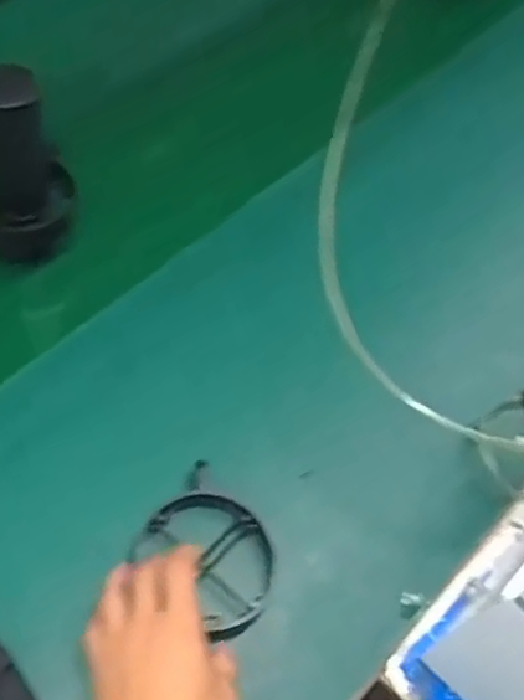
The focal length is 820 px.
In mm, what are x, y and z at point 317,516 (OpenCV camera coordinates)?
(42, 129, 632)

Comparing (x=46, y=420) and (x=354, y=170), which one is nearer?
(x=46, y=420)

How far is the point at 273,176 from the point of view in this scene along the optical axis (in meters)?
0.789

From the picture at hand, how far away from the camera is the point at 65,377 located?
0.668m

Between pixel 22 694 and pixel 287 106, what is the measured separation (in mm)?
546

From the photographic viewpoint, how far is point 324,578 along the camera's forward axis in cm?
59.4

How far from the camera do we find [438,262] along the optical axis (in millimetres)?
1035

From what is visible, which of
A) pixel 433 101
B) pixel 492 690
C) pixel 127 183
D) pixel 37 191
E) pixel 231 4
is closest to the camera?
pixel 492 690

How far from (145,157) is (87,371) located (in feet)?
0.936

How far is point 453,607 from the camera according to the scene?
0.612 meters

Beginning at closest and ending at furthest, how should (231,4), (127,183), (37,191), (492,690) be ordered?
1. (492,690)
2. (37,191)
3. (231,4)
4. (127,183)

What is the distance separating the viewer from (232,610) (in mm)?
552

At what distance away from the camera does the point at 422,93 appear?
1.050 meters

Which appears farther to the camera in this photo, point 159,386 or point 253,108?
point 253,108

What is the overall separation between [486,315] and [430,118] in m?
0.260

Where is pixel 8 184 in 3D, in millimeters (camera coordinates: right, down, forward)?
(-198, -130, 628)

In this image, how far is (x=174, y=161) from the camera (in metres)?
0.840

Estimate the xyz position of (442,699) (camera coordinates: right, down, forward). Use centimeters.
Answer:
(12.4, 24.1, 57.1)

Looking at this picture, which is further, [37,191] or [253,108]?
[253,108]

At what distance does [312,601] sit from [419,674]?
8.7 cm

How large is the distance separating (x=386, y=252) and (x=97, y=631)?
2.307ft

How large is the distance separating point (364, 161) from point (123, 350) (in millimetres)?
526

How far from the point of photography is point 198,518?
58.3cm
